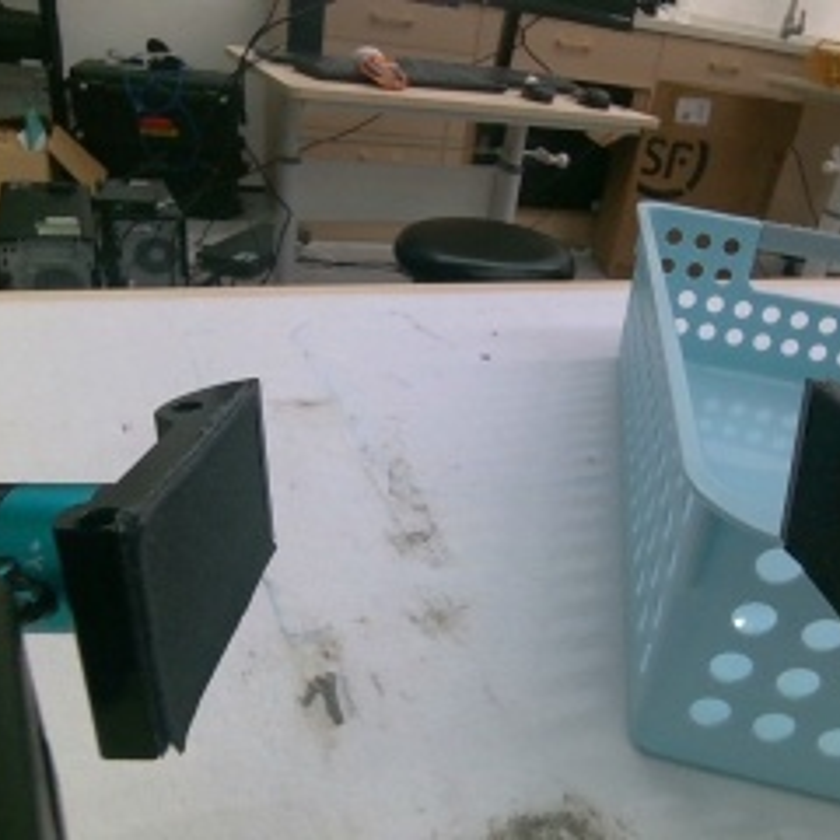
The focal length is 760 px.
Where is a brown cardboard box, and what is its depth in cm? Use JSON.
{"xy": [705, 162], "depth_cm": 258.6}
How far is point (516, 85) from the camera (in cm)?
169.7
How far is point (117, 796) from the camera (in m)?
0.168
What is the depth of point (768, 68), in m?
2.714
